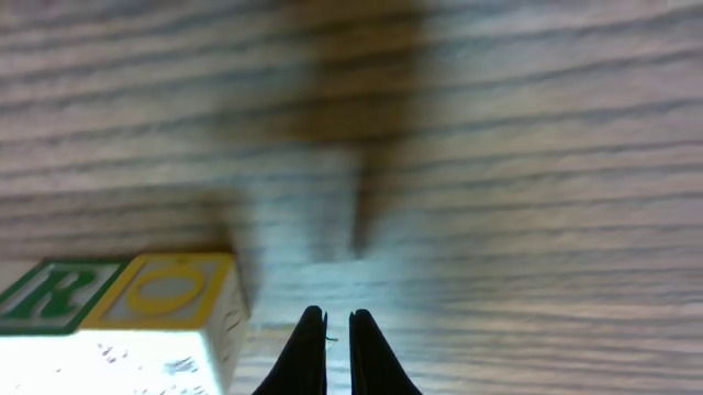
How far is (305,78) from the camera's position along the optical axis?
3.29 inches

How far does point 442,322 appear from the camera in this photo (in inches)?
4.76

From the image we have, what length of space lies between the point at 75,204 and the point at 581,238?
0.15 meters

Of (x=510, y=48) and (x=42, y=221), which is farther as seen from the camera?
(x=42, y=221)

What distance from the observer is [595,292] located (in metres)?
0.11

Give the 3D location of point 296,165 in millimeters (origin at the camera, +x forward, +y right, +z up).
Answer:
(94, -14, 8)

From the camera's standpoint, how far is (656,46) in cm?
7.9

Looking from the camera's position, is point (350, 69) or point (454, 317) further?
point (454, 317)

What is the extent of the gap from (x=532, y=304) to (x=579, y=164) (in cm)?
5.0

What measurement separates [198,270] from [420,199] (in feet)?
0.22

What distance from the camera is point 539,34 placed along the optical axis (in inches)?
3.09

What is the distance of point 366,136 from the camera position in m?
0.09

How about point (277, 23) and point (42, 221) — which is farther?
point (42, 221)

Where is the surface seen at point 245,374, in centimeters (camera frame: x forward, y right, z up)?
(13.6, -3.9, -6.9)

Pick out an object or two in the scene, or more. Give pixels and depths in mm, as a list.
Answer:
- pale glare (308, 237): 105 mm

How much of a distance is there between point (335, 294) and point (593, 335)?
92mm

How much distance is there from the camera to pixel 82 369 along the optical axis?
90 millimetres

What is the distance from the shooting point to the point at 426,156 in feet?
0.30
